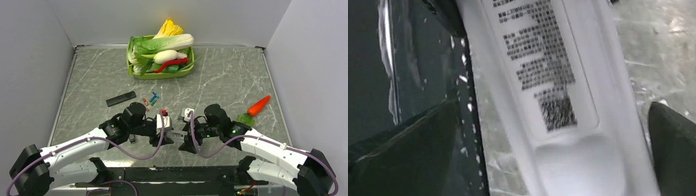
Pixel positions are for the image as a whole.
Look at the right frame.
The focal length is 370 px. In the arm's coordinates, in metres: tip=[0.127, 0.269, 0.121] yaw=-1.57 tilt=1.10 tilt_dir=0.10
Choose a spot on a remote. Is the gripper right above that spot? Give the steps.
Remote: pixel (548, 70)
Spot straight below the gripper: (550, 112)
Error right in the image ≈ 0.008 m
Error up in the image ≈ 0.011 m
Image right, in the arm's axes = (cos(yaw), sin(yaw)) = (cos(-1.57), sin(-1.57)) = (0.001, -1.000)
Image up, in the arm's axes = (-sin(yaw), cos(yaw)) = (1.000, 0.001)
Move = error right · image right + error up · image up = 0.008 · (0.001, -1.000) + 0.011 · (1.000, 0.001) = (0.011, -0.008) m
Goal = tip + move = (0.127, 0.269) + (0.011, -0.008) = (0.138, 0.261) m
Length of the move = √(0.011² + (-0.008)²) = 0.014 m
Lined up (within 0.02 m)? 0.014 < 0.02, so yes
